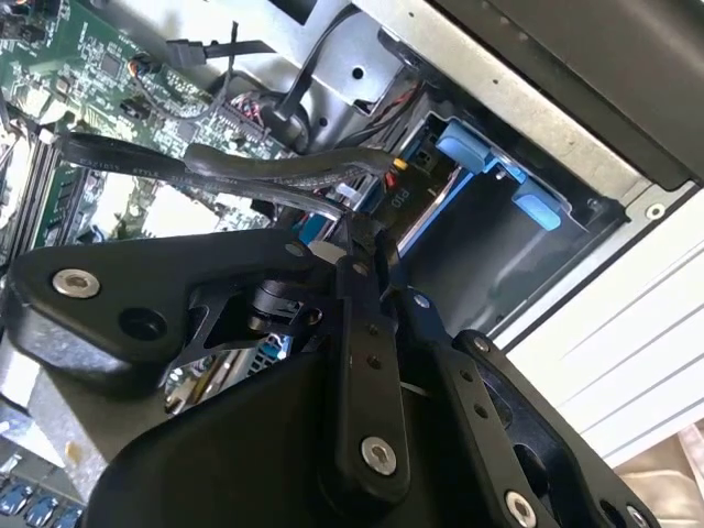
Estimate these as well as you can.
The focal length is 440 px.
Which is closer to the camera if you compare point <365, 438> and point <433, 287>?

point <365, 438>

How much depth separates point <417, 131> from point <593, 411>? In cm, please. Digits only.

24.3

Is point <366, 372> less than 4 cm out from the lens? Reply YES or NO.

NO

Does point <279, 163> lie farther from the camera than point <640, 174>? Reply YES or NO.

YES

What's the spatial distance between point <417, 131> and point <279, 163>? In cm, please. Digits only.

4.7

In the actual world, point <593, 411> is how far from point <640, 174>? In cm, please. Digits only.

33.2

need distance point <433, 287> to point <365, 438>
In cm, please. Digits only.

17.7

